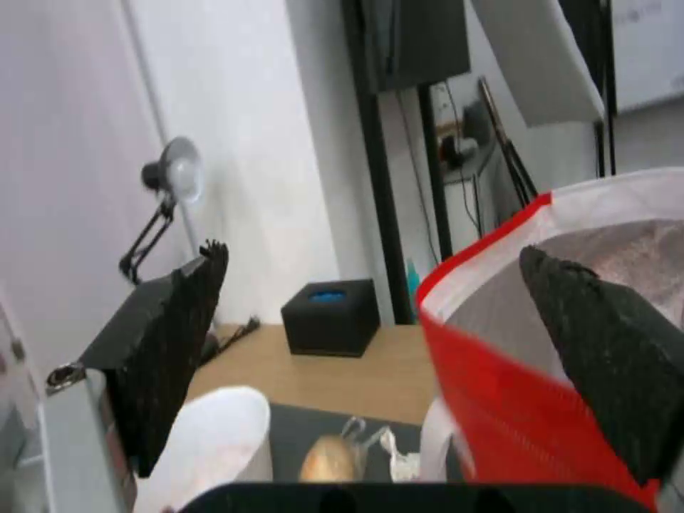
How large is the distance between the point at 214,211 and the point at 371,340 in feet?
1.915

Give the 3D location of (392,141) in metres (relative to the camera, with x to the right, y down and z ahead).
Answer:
(0.163, -0.289, 1.157)

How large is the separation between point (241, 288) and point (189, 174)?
32.1 centimetres

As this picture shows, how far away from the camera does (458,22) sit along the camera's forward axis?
3.969ft

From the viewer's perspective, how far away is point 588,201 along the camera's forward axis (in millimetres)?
261

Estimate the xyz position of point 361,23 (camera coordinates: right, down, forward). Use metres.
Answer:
(0.043, -0.406, 0.802)

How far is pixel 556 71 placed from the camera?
1.368 metres

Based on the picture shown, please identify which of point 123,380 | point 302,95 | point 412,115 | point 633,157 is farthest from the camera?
point 633,157

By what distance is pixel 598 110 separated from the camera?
1335mm

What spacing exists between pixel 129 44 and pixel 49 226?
46.3cm

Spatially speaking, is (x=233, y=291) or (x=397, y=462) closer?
(x=397, y=462)

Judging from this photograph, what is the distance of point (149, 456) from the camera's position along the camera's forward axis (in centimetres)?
7.7

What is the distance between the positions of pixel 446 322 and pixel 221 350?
0.861 meters

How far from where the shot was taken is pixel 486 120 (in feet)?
8.012

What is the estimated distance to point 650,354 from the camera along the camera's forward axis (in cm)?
7.3

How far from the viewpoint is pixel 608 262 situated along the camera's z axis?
27.1cm

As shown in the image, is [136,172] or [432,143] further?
[432,143]

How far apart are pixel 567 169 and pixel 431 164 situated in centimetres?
179.6

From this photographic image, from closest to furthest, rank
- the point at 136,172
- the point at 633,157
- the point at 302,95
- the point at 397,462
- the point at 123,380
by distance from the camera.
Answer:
the point at 123,380 → the point at 397,462 → the point at 302,95 → the point at 136,172 → the point at 633,157

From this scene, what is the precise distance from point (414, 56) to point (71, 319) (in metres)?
1.128

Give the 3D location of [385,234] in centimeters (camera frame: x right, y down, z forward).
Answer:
(11.3, -4.5, 93.7)

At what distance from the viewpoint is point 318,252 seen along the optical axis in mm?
903

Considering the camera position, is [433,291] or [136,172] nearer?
[433,291]
